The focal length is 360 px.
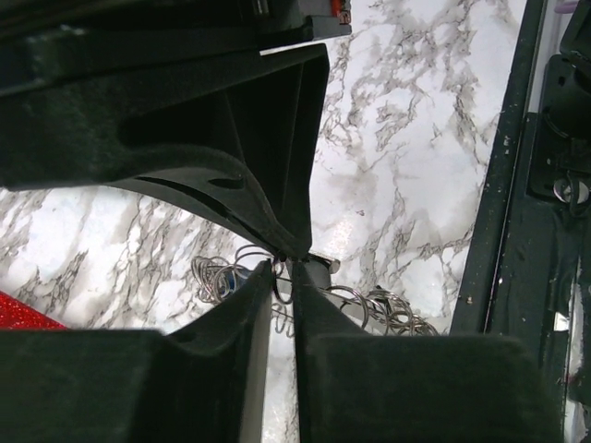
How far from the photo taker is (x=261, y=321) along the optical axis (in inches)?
3.77

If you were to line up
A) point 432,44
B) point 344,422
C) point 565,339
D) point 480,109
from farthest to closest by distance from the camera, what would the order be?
point 432,44 → point 480,109 → point 565,339 → point 344,422

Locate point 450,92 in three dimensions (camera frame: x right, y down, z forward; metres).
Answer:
(0.180, -0.158, 0.426)

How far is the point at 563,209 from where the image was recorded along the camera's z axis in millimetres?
344

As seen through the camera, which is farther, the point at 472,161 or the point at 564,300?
the point at 472,161

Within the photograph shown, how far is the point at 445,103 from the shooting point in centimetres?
41.9

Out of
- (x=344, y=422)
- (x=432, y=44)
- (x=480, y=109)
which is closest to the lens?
(x=344, y=422)

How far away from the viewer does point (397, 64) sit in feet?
1.50

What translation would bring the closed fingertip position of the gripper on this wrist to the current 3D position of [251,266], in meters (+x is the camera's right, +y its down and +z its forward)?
(-0.040, 0.022, 0.213)

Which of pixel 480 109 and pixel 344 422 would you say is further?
pixel 480 109

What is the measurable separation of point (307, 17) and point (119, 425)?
0.264 feet

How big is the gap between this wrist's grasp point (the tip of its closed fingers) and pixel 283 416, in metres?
0.20

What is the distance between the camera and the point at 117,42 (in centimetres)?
4.3

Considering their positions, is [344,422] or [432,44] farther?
[432,44]

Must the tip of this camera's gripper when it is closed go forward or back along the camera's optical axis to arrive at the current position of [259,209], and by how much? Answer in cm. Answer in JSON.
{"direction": "back", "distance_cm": 4.6}

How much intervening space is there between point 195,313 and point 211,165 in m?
0.31

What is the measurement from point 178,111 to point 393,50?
476 millimetres

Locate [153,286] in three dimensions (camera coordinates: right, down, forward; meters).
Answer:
(-0.146, 0.062, 0.366)

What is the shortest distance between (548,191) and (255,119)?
0.35 m

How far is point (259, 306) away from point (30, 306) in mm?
392

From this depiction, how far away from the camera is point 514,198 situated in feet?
1.18

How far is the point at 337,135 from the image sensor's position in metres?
0.42

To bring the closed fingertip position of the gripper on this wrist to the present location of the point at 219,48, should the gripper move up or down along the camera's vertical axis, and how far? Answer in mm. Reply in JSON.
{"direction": "up", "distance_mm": 50}

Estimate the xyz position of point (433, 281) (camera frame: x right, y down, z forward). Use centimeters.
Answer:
(12.4, 5.1, 33.1)

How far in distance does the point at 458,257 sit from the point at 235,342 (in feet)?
1.03

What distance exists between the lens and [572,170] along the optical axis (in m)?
0.35

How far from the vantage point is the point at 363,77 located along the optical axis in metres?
0.46
